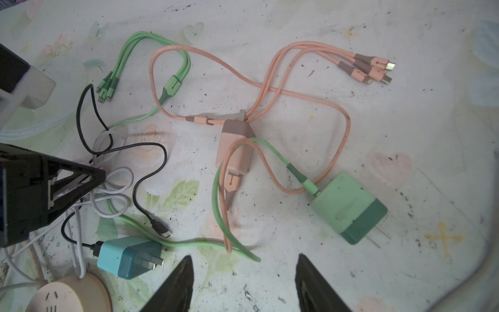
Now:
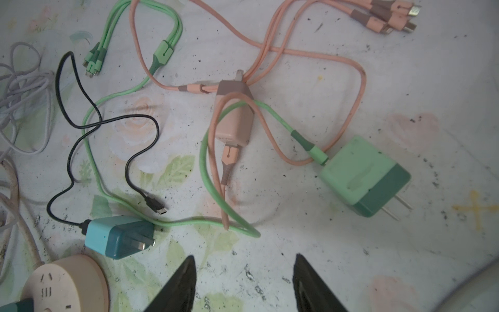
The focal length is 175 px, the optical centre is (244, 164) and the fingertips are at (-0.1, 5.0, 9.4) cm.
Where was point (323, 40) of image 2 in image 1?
[315, 85]
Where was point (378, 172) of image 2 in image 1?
[360, 205]
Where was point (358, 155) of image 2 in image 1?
[344, 190]
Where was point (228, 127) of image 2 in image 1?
[231, 161]
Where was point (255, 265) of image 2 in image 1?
[253, 285]
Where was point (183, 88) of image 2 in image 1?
[190, 119]
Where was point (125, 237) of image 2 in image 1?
[137, 258]
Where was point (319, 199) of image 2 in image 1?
[311, 225]
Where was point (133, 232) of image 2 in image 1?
[143, 253]
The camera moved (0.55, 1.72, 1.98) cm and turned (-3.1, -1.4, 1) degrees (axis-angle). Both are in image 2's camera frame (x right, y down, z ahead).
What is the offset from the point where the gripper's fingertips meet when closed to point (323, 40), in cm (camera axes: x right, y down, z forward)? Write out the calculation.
Match in image 1: (315, 85)
Lens distortion: small, but non-square pixels can throw off triangulation
Estimated depth ≈ 17.1 cm
Right of the camera ≈ 7.8 cm
Down from the camera ≈ -11.4 cm
Offset = (right, down, depth) - fingertips = (7.8, -11.4, 17.1) - (-0.1, 5.0, 9.4) = (7.9, -16.4, 7.7) cm
Between the fingers? no
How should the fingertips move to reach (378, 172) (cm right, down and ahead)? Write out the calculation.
Match in image 1: (360, 205)
Lens distortion: small, but non-square pixels can throw off triangulation
Estimated depth ≈ 12.2 cm
Right of the camera = (x - centre x) * depth / focal length = (378 - 244) * 12.2 / 175 = 9.3 cm
Down from the camera = (y - centre y) * depth / focal length = (172 - 164) * 12.2 / 175 = 0.6 cm
Offset = (right, down, depth) - fingertips = (9.3, 0.6, 12.2) - (-0.1, 5.0, 9.4) = (9.4, -4.4, 2.8) cm
Between the fingers? no
